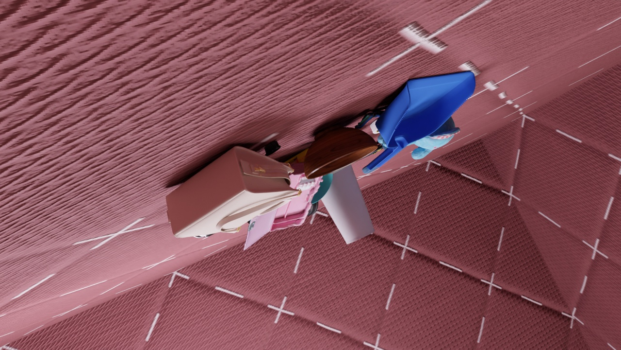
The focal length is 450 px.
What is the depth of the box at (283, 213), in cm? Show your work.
Edge pixels: (308, 178), (245, 249)
Real size across the line of sight ≈ 20.7 cm
Apparent size = √((308 - 245)² + (249 - 178)²) = 95 px
Distance = focal length × real size / apparent size = 450 × 20.7 / 95 = 98.1 cm
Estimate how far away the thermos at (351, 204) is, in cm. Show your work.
Edge pixels: (334, 172), (359, 239)
Real size across the line of sight ≈ 18.7 cm
Apparent size = √((359 - 334)² + (239 - 172)²) = 72 px
Distance = focal length × real size / apparent size = 450 × 18.7 / 72 = 116.9 cm
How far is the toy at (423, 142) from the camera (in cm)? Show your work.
Edge pixels: (373, 133), (459, 129)
Real size across the line of sight ≈ 20.3 cm
Apparent size = √((459 - 373)² + (133 - 129)²) = 86 px
Distance = focal length × real size / apparent size = 450 × 20.3 / 86 = 106.2 cm
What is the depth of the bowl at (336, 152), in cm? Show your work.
Edge pixels: (304, 173), (375, 141)
Real size across the line of sight ≈ 14.8 cm
Apparent size = √((375 - 304)² + (173 - 141)²) = 78 px
Distance = focal length × real size / apparent size = 450 × 14.8 / 78 = 85.4 cm
